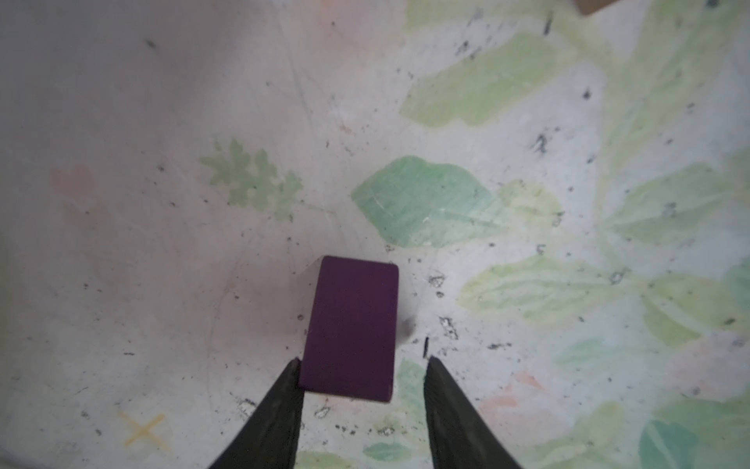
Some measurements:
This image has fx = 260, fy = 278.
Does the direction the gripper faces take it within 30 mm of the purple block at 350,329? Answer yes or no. Yes
